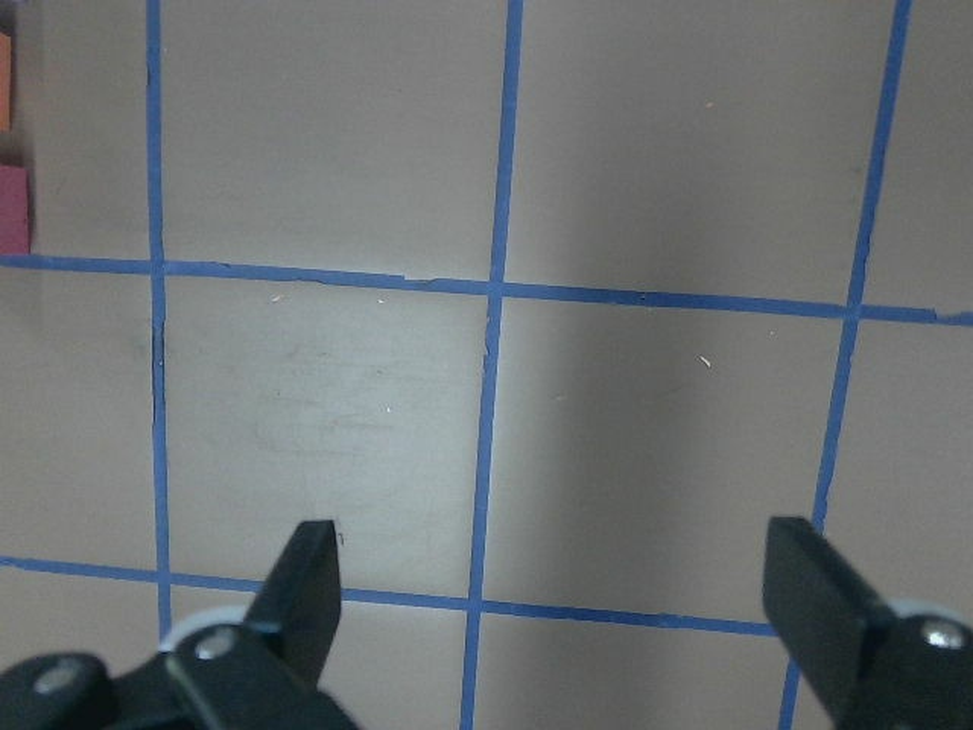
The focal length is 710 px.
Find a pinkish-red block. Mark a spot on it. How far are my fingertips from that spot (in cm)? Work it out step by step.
Where the fingertips would meet: at (549, 535), depth ≈ 15.9 cm
Pinkish-red block: at (15, 227), depth ≈ 49.0 cm
Forward = object depth − fingertip depth = 49.0 − 15.9 = 33.1 cm
Right of the fingertips ≈ -34.6 cm
Down from the fingertips ≈ -13.2 cm
Straight-line distance = √(forward² + right² + down²) = √(33.1² + (-34.6)² + (-13.2)²) = 49.7 cm
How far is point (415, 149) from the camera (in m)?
0.476
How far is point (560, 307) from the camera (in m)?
0.489
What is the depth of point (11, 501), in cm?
54.1
